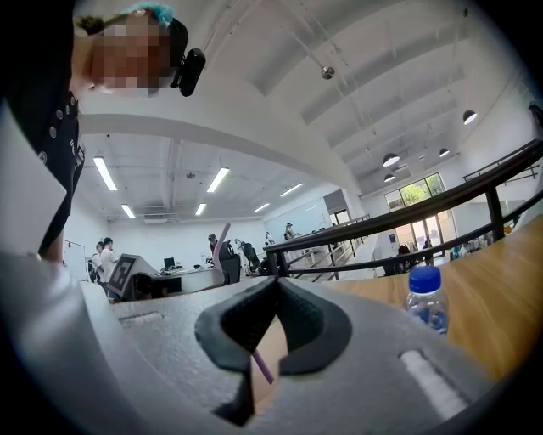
<question>Tell me how far into the scene the surface at (336, 214) sits, measured from the camera. (Unit: m)</question>
<answer>5.19</answer>
<question>How far away does the surface at (258, 176) sit from the point where this was shot, in m?</question>
<answer>4.94</answer>
<question>Would you say the surface at (339, 131) is behind the surface at (258, 137), depth-wise, from the camera's view?</question>
<answer>yes</answer>
<question>The surface at (198, 159) is less than 8 m from camera, true?</question>
<answer>yes</answer>
<question>What's the depth of the surface at (296, 108) in this frame, in m?</question>
<answer>2.66</answer>
<question>Quick one: depth of the surface at (320, 190), in m?</question>
<answer>5.56</answer>
<question>How far would I have to move to get from the surface at (320, 190) to the surface at (258, 176) in a straight line, in m?</question>
<answer>2.82</answer>
